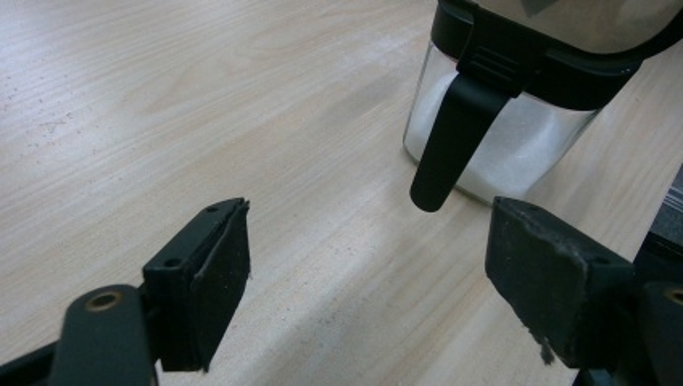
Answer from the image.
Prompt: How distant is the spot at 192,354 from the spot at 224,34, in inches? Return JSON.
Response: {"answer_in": 9.5}

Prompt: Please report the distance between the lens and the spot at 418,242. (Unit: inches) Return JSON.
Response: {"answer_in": 6.5}

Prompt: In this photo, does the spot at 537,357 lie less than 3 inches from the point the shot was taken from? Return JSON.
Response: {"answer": false}

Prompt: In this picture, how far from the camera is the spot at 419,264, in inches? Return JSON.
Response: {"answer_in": 6.2}

